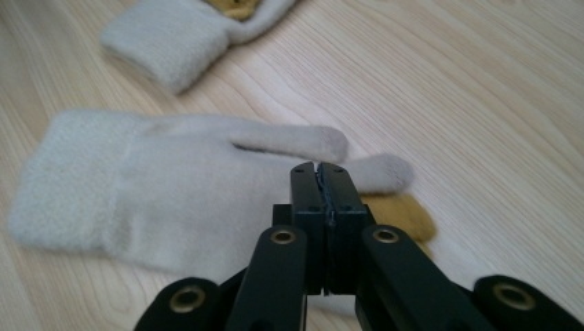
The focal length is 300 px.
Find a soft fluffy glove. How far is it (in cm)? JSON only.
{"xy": [154, 189], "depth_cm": 14.2}
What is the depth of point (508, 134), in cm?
17.2
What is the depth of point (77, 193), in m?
0.139
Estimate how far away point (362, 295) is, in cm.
7.2
